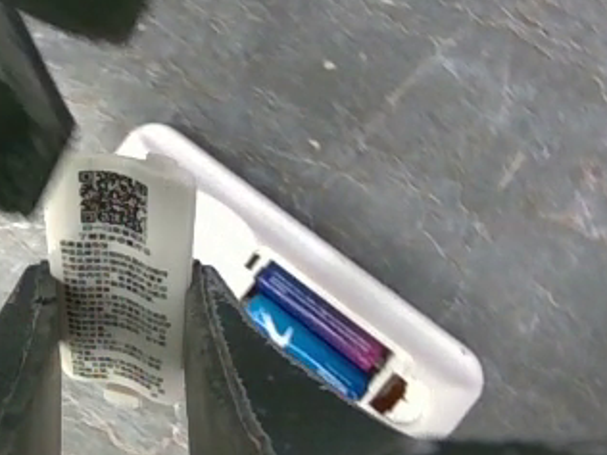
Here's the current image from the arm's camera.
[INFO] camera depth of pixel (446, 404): 25.7 cm
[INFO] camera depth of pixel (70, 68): 27.5 cm
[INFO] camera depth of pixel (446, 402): 25.7 cm
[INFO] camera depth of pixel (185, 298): 13.1 cm
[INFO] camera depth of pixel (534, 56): 27.6 cm
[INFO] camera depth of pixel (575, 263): 27.7 cm
